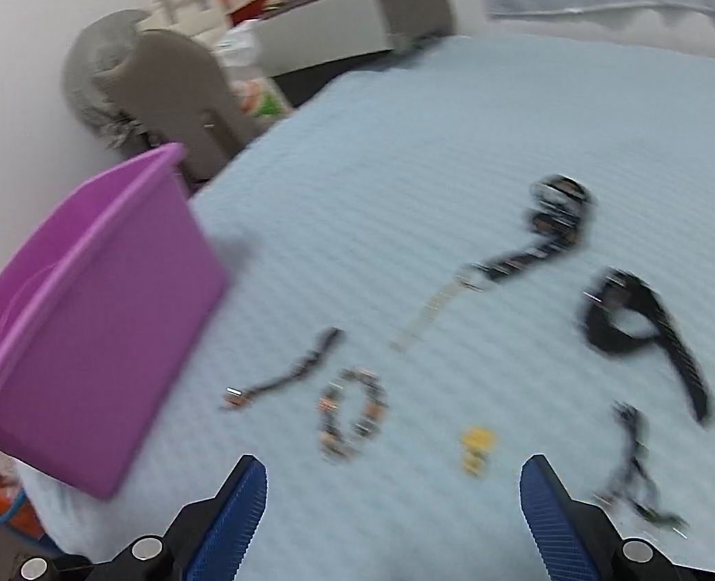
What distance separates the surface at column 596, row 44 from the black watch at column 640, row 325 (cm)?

97

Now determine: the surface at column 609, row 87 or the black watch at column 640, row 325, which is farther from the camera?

surface at column 609, row 87

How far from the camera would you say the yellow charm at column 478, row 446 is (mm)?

258

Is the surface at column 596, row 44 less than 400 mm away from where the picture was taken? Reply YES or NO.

NO

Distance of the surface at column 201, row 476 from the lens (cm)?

31

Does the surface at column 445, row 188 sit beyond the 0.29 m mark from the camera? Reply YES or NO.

YES

